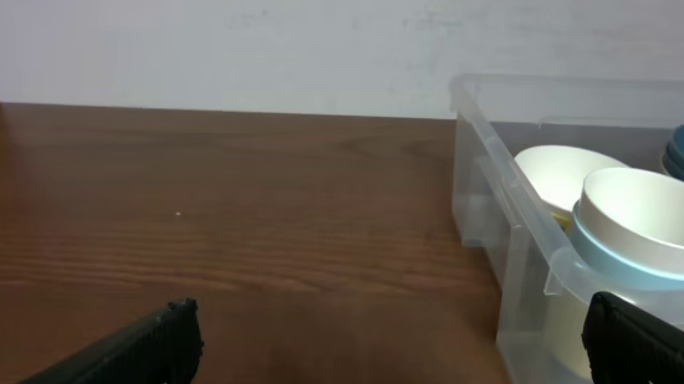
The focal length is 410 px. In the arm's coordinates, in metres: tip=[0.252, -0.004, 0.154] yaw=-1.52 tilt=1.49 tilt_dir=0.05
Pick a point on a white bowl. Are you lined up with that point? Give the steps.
White bowl: pixel (651, 216)
Where the gripper would land, going straight down: below the picture
Gap right in the picture ≈ 0.159 m
Gap up in the picture ≈ 0.124 m
Picture right, in the arm's axes = (cos(yaw), sin(yaw)) = (cos(-1.52), sin(-1.52)) = (0.051, -0.999)
Picture up, in the arm's axes = (-sin(yaw), cos(yaw)) = (0.999, 0.051)
Move = gap right · picture right + gap up · picture up = 0.159 · (0.051, -0.999) + 0.124 · (0.999, 0.051) = (0.132, -0.153) m
New position = tip + move = (0.252, -0.004) + (0.132, -0.153) = (0.384, -0.157) m
Length of the move = √(0.132² + (-0.153)²) = 0.202 m
Lined up (within 0.02 m)? 0.202 ≥ 0.02, so no
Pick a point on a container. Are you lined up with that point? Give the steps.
Container: pixel (612, 117)
Where the gripper would land, going straight down: below the picture
Gap right in the picture ≈ 0.232 m
Gap up in the picture ≈ 0.312 m
Picture right, in the arm's axes = (cos(yaw), sin(yaw)) = (cos(-1.52), sin(-1.52)) = (0.051, -0.999)
Picture up, in the arm's axes = (-sin(yaw), cos(yaw)) = (0.999, 0.051)
Move = gap right · picture right + gap up · picture up = 0.232 · (0.051, -0.999) + 0.312 · (0.999, 0.051) = (0.324, -0.216) m
New position = tip + move = (0.252, -0.004) + (0.324, -0.216) = (0.576, -0.220) m
Length of the move = √(0.324² + (-0.216)²) = 0.389 m
Lined up (within 0.02 m)? 0.389 ≥ 0.02, so no
